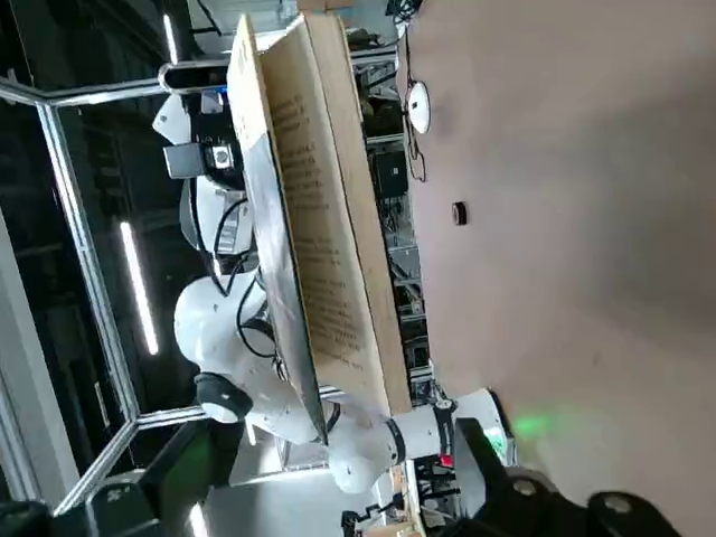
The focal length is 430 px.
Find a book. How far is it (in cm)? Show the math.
Location: (292, 94)
Endpoints: (282, 37), (349, 394)
Size in the image = √((349 - 282)² + (394 - 37)²) = 363 px
Actual size ≈ 20.3 cm
Depth = focal length · actual size / size in the image = 430 · 20.3 / 363 = 24.0 cm
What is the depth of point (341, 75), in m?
0.199
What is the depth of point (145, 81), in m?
1.387
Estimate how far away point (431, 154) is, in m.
1.246
